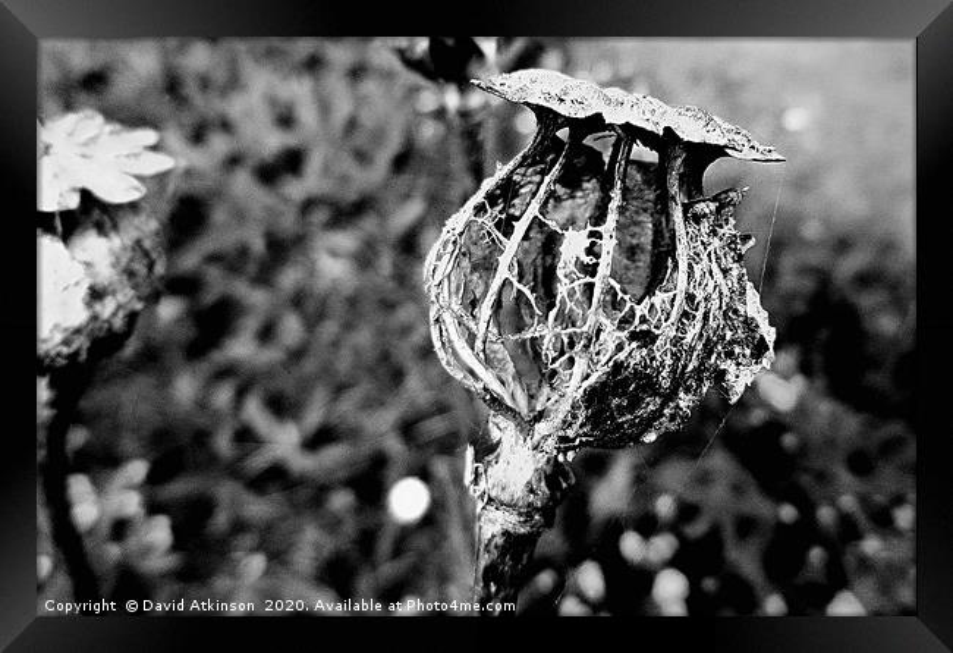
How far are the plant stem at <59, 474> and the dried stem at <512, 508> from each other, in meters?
Approx. 0.075 meters.
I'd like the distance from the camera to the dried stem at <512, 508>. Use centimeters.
Approx. 12.0 centimeters.
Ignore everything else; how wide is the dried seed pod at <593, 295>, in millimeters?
Approx. 40 millimeters.
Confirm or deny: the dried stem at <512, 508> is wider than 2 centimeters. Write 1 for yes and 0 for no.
0
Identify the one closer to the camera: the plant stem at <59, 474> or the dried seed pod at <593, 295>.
The dried seed pod.
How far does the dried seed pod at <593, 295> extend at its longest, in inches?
Approx. 2.3 inches.
